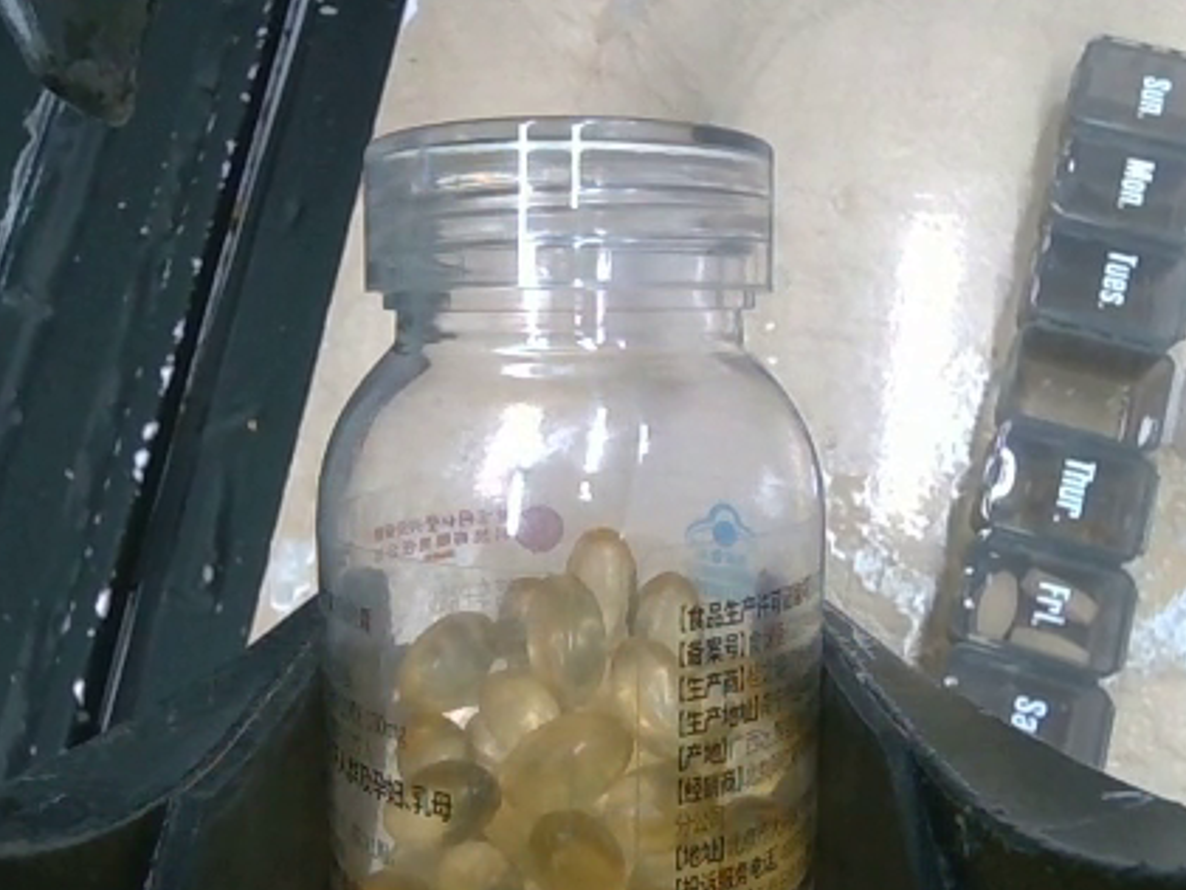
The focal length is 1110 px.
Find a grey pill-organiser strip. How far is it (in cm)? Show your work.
Pixel: (1066, 488)
Edges: (1003, 380), (1163, 413)
Size in pixels = √((1163 − 1003)² + (413 − 380)²) = 163 px
Physical size ≈ 4.0 cm
Distance from the camera = focal length × physical size / size in pixels = 1110 × 4.0 / 163 = 27.2 cm
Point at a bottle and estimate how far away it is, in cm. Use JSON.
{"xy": [573, 530], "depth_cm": 9.7}
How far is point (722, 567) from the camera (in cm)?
9.9
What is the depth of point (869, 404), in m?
0.299
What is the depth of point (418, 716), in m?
0.100
